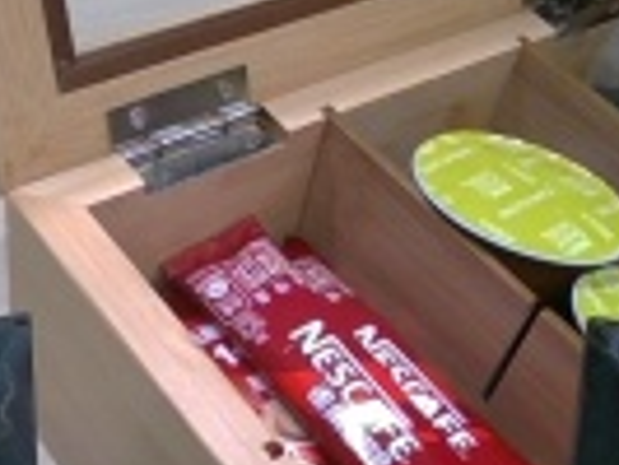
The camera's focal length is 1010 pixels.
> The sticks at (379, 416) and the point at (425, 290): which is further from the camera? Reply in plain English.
The point at (425, 290) is the farther one.
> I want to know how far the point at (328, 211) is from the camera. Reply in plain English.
It's 255mm away.
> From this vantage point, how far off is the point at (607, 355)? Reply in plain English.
Approximately 97mm.
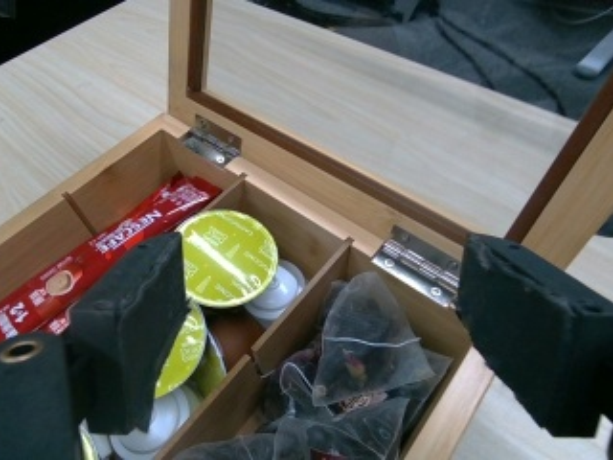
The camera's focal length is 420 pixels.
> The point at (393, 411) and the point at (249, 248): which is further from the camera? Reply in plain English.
The point at (249, 248) is the farther one.
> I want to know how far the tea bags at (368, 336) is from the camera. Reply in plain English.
It's 172mm away.
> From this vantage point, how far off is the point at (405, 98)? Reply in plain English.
Approximately 190mm.
